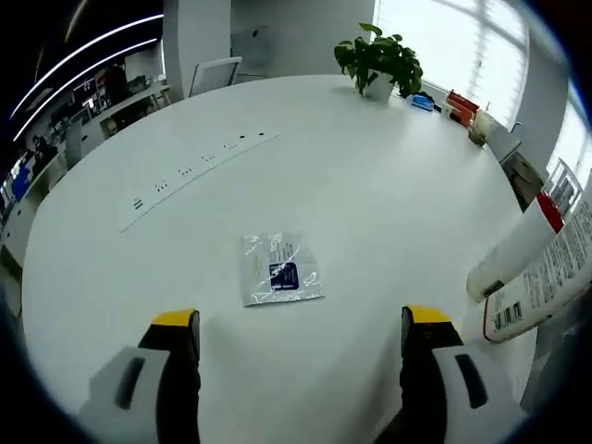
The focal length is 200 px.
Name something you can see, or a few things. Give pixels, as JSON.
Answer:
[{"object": "small clear sachet", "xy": [278, 269]}]

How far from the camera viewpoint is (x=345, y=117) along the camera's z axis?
1.341 ft

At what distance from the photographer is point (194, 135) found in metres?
0.323

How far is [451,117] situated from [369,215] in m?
1.167

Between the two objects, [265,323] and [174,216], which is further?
[174,216]

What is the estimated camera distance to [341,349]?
116mm

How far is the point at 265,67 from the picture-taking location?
88.62 inches

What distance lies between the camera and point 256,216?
0.193 m

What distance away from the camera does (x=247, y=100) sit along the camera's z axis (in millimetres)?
490

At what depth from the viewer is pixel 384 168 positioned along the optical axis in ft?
0.883

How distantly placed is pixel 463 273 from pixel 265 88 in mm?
807

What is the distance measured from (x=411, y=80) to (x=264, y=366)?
2.897ft

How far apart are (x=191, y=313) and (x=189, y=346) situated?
0.082ft

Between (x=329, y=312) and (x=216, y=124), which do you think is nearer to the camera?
(x=329, y=312)

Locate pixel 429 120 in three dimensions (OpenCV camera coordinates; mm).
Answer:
(516, -399, 573)

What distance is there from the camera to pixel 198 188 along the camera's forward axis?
8.61 inches

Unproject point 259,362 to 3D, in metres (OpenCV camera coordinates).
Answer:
(-0.028, 0.098, 0.107)

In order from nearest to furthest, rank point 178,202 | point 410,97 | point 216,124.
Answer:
point 178,202, point 216,124, point 410,97
